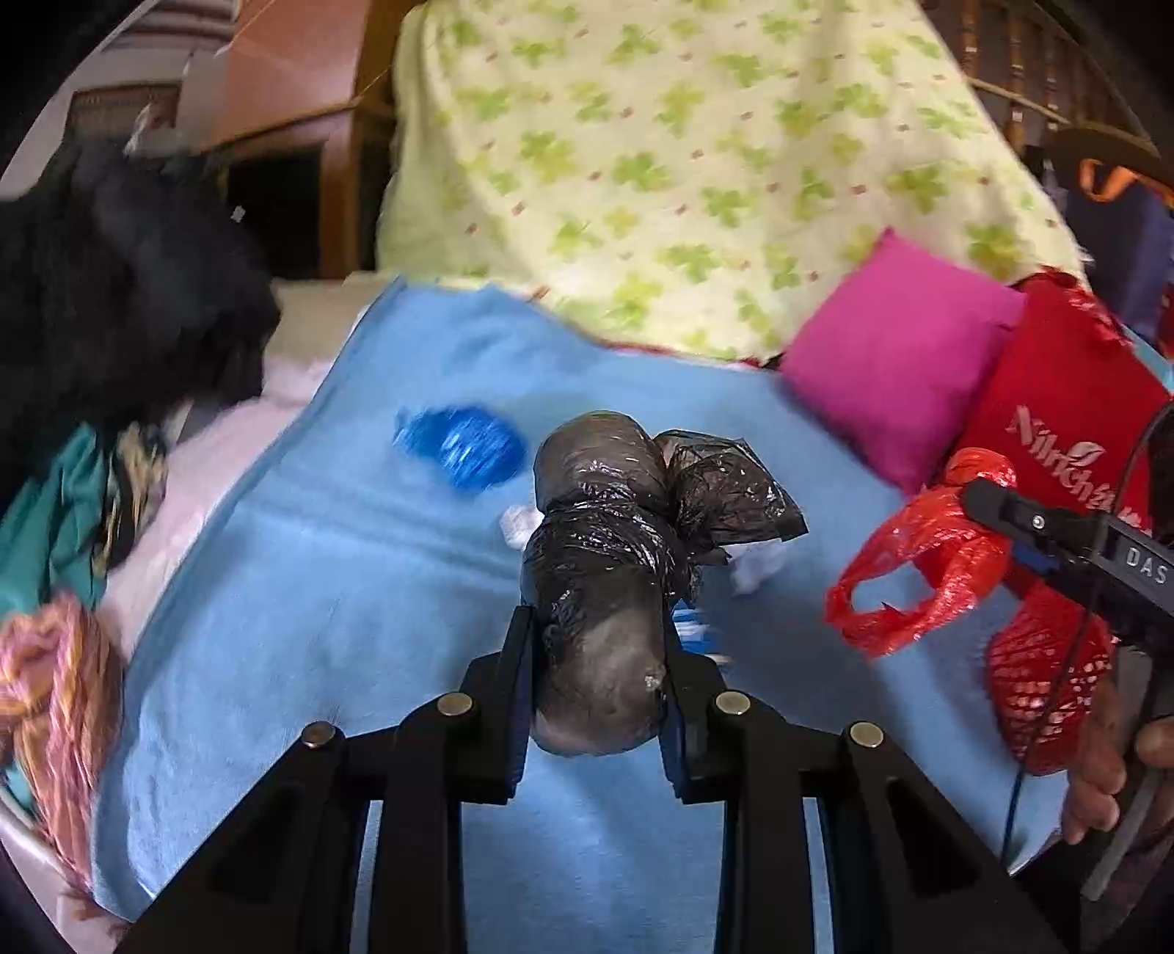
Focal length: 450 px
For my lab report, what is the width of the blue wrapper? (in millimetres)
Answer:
61 millimeters.
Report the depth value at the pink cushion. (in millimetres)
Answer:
449 millimeters.
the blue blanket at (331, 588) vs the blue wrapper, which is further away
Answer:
The blue wrapper.
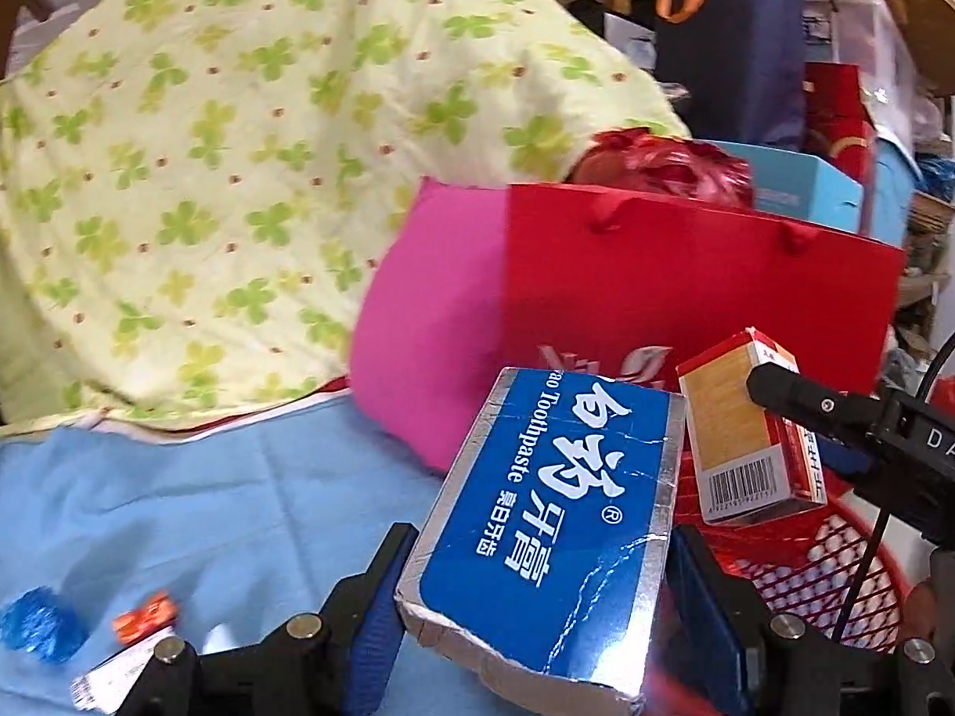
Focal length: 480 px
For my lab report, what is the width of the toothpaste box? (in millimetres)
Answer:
55 millimeters.
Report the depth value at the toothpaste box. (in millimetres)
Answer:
108 millimeters.
